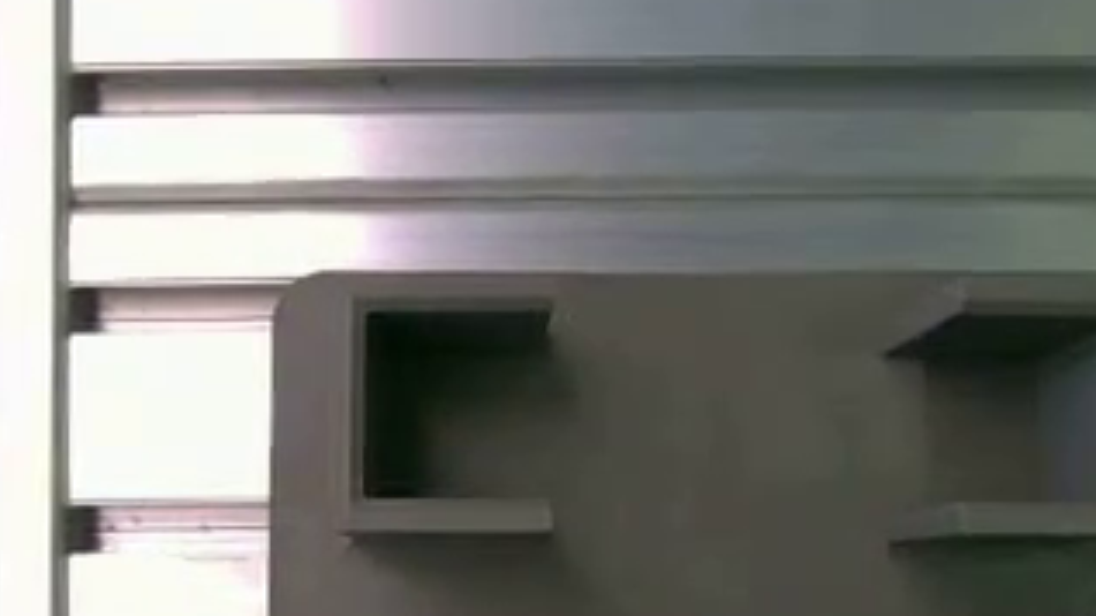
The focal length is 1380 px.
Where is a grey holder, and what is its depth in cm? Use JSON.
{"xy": [1045, 372], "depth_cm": 23.6}
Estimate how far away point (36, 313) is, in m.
0.25
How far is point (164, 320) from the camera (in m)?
0.25
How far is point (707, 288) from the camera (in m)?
0.24
